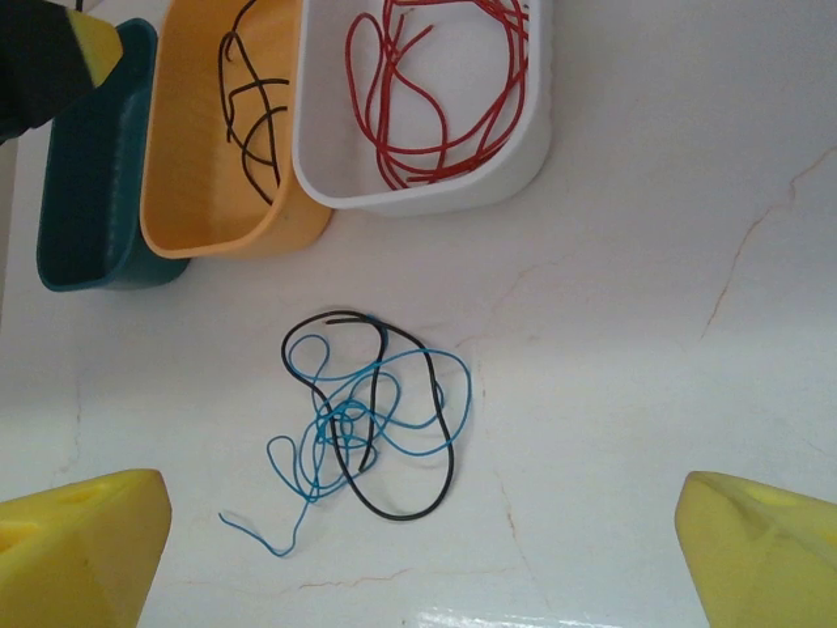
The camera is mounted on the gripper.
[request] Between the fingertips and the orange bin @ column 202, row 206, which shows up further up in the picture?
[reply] In the picture, the orange bin @ column 202, row 206 appears further up.
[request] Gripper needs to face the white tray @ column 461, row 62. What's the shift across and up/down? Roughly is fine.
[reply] Roughly 3 cm right and 7 cm up.
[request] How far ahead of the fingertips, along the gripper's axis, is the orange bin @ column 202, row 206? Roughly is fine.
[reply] Approx. 37 cm.
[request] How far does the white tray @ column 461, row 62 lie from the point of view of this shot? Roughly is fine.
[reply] It's about 35 cm away.
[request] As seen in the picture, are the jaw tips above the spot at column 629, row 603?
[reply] Yes.
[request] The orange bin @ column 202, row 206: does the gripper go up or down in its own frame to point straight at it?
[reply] Move down.
